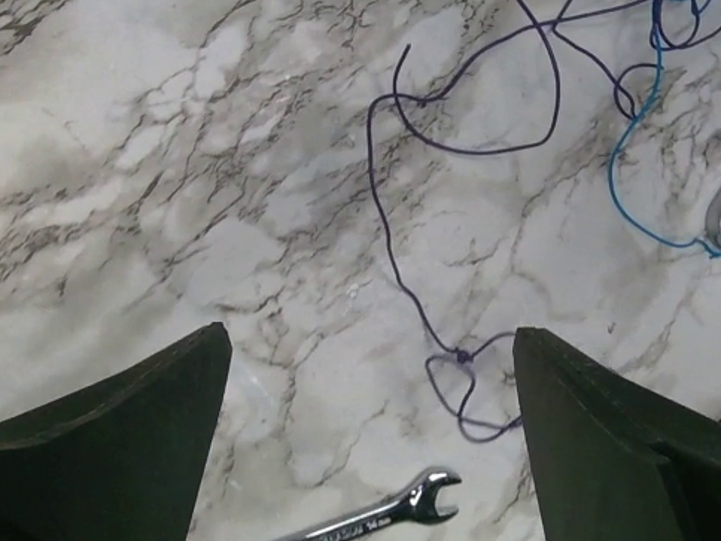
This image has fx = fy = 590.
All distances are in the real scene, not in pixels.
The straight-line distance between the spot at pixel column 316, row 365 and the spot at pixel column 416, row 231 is 79 mm.
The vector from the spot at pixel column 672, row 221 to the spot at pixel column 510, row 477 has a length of 176 mm.
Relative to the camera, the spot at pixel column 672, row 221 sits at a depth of 330 mm.
